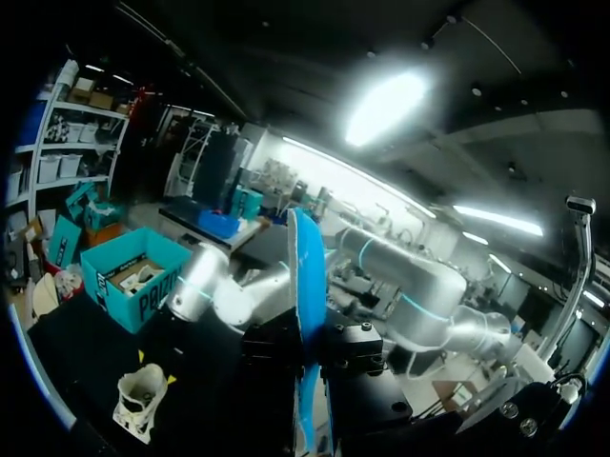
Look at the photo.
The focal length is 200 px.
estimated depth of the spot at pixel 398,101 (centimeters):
177
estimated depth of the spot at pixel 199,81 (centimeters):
283
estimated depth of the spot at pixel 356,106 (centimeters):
306
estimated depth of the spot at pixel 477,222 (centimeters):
437
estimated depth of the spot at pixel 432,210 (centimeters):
525
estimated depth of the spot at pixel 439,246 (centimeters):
522
